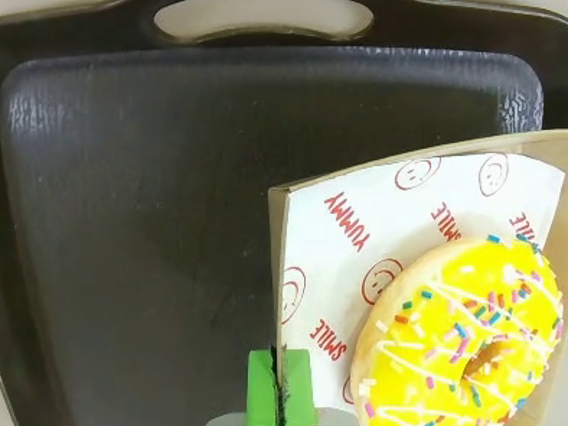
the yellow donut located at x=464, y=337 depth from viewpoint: 0.161 meters
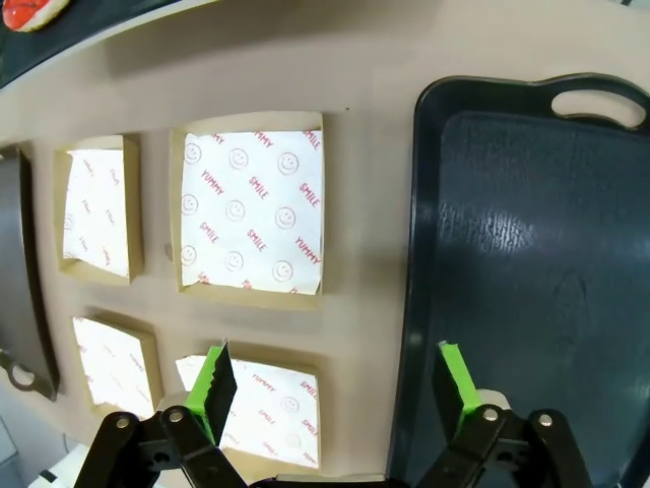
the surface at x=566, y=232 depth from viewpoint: 0.235 meters
